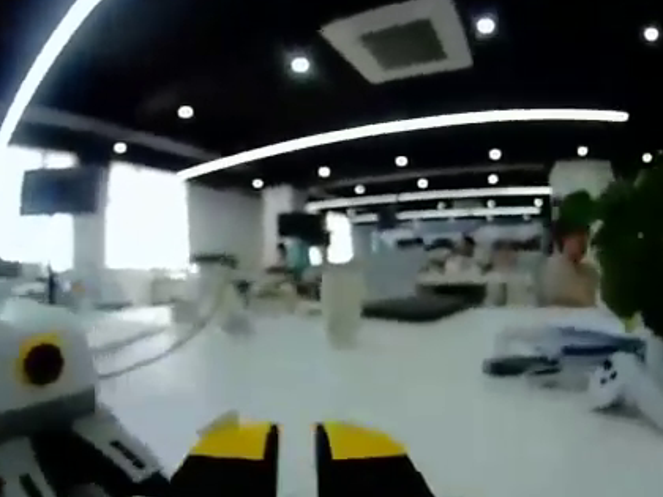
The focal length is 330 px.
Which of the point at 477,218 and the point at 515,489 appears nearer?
the point at 515,489

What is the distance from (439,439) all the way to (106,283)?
465.9 centimetres

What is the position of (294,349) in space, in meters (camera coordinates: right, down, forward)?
(-0.063, 0.177, 0.567)

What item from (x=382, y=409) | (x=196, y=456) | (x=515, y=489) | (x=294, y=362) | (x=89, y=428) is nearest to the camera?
(x=196, y=456)

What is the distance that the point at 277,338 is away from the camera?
2.138 ft

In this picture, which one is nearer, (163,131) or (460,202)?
(163,131)

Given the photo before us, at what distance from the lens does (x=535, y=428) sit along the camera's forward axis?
0.758 feet

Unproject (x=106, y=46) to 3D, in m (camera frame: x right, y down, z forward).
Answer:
(-1.949, -1.912, 2.126)

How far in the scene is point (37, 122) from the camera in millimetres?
2596

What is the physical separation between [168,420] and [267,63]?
11.063 ft

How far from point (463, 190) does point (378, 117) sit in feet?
7.261

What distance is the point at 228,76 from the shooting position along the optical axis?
3.081 m

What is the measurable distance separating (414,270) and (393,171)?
4.405 meters

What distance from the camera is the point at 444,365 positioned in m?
0.451

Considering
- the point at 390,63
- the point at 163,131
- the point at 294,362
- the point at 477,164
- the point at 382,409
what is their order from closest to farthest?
the point at 382,409 → the point at 294,362 → the point at 390,63 → the point at 163,131 → the point at 477,164

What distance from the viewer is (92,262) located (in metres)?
3.702

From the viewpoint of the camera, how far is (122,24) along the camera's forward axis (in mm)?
1911

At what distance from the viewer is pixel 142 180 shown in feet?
14.996

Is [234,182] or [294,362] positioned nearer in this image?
[294,362]

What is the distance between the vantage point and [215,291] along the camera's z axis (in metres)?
0.730

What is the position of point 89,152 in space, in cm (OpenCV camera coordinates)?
(-337.5, -145.8, 371.9)

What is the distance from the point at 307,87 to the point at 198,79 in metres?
1.201

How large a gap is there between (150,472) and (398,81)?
12.638ft
